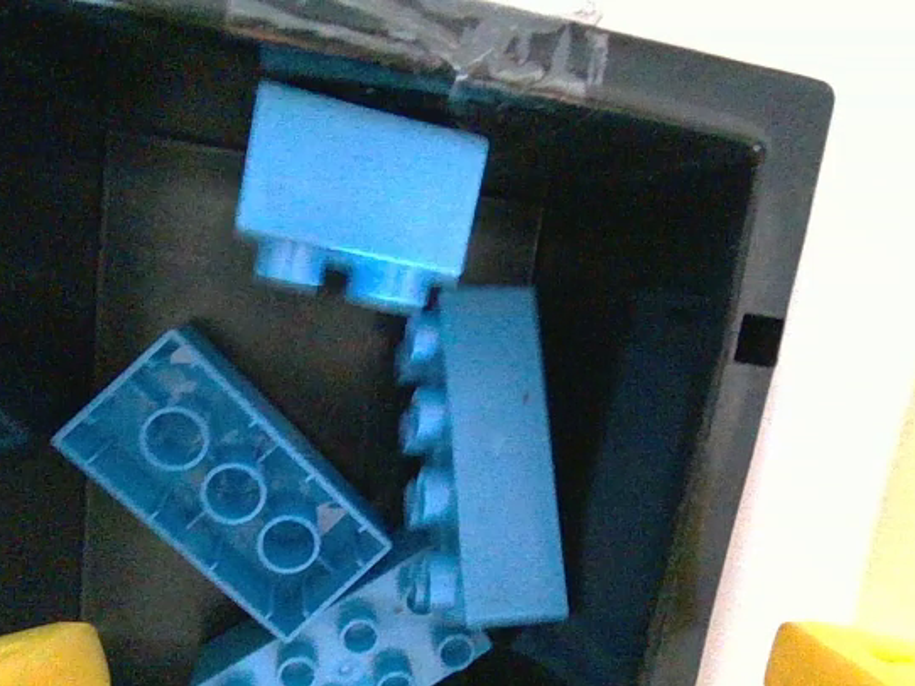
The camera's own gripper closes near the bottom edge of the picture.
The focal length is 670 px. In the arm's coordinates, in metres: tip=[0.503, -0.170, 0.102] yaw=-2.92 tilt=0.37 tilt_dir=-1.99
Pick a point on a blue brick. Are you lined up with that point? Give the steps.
Blue brick: at (476, 421)
Spot straight below the gripper: (380, 533)
Error right in the picture: about 0.016 m
Error up in the picture: about 0.027 m
Picture right, in the arm's axes = (cos(yaw), sin(yaw)) = (cos(-2.92), sin(-2.92)) = (-0.976, -0.220)
Picture up, in the arm's axes = (-sin(yaw), cos(yaw)) = (0.220, -0.976)
Move = error right * picture right + error up * picture up = 0.016 * (-0.976, -0.220) + 0.027 * (0.220, -0.976) = (-0.010, -0.030) m
Goal = tip + move = (0.503, -0.170) + (-0.010, -0.030) = (0.493, -0.200) m
Length of the move = sqrt((-0.010)^2 + (-0.030)^2) = 0.032 m
Lined up (within 0.02 m)? 0.032 >= 0.02, so no
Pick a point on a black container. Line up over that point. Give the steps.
Black container: at (75, 139)
Spot straight below the gripper: (380, 533)
Error right in the picture: about -0.057 m
Error up in the picture: about 0.080 m
Picture right, in the arm's axes = (cos(yaw), sin(yaw)) = (cos(-2.92), sin(-2.92)) = (-0.976, -0.220)
Picture up, in the arm's axes = (-sin(yaw), cos(yaw)) = (0.220, -0.976)
Move = error right * picture right + error up * picture up = -0.057 * (-0.976, -0.220) + 0.080 * (0.220, -0.976) = (0.073, -0.066) m
Goal = tip + move = (0.503, -0.170) + (0.073, -0.066) = (0.576, -0.236) m
Length of the move = sqrt(0.073^2 + (-0.066)^2) = 0.098 m
Lined up to begin with (within 0.02 m)? 0.098 >= 0.02, so no
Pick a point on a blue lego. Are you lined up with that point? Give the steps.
Blue lego: at (179, 438)
Spot straight below the gripper: (380, 533)
Error right in the picture: about -0.040 m
Error up in the picture: about 0.022 m
Picture right, in the arm's axes = (cos(yaw), sin(yaw)) = (cos(-2.92), sin(-2.92)) = (-0.976, -0.220)
Picture up, in the arm's axes = (-sin(yaw), cos(yaw)) = (0.220, -0.976)
Move = error right * picture right + error up * picture up = -0.040 * (-0.976, -0.220) + 0.022 * (0.220, -0.976) = (0.044, -0.013) m
Goal = tip + move = (0.503, -0.170) + (0.044, -0.013) = (0.547, -0.183) m
Length of the move = sqrt(0.044^2 + (-0.013)^2) = 0.046 m
Lined up (within 0.02 m)? 0.046 >= 0.02, so no
